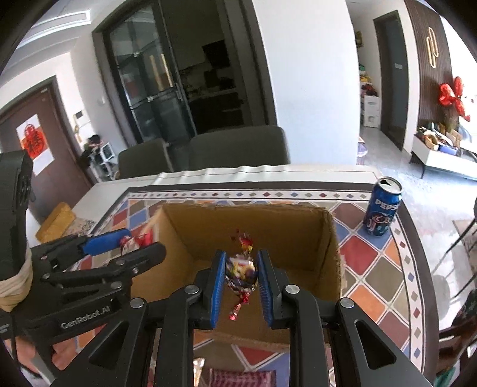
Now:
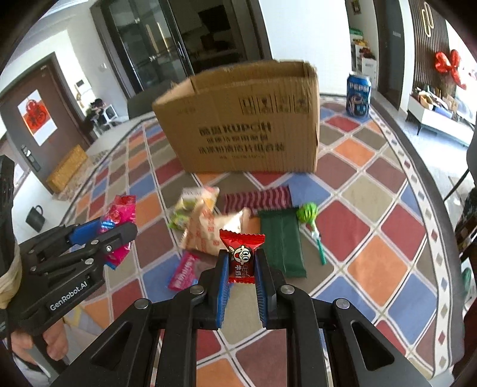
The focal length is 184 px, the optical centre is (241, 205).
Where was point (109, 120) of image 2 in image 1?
[106, 159]
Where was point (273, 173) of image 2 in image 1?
[262, 349]
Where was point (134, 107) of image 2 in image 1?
[124, 163]
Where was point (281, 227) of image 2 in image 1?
out of view
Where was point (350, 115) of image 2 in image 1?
[367, 232]
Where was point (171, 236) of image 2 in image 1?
out of view
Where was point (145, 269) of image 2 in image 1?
out of view
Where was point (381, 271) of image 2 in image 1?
out of view
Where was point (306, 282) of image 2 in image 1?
out of view
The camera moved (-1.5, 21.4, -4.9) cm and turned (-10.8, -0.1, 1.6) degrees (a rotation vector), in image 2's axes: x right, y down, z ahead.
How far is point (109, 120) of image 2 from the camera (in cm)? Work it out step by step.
Same point in image 1: (106, 159)
Lens distortion: too large to triangulate
Depth by eye ≈ 155.1 cm
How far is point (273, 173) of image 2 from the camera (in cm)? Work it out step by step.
Same point in image 1: (262, 349)
Lens distortion: too large to triangulate
Depth by eye ≈ 28.5 cm
